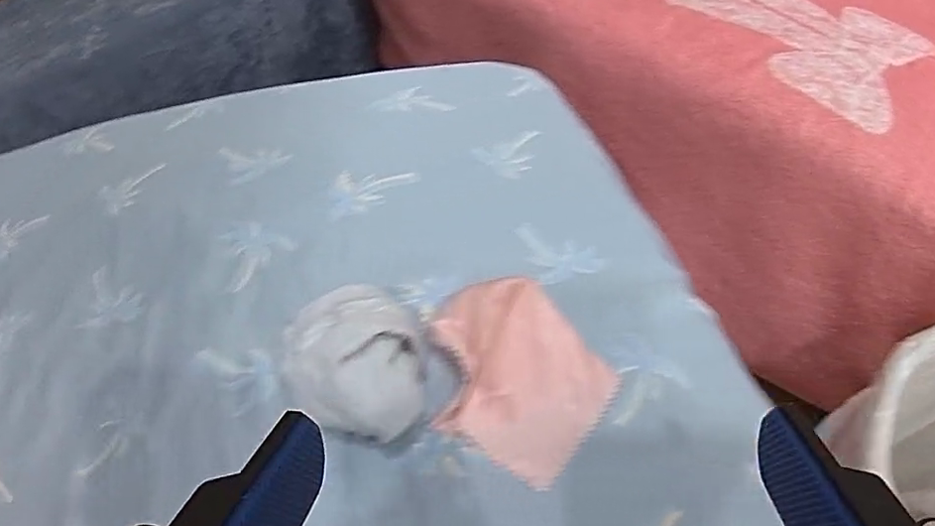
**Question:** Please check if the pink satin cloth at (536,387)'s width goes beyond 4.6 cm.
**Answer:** yes

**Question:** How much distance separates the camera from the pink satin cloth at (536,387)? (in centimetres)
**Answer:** 26.3 cm

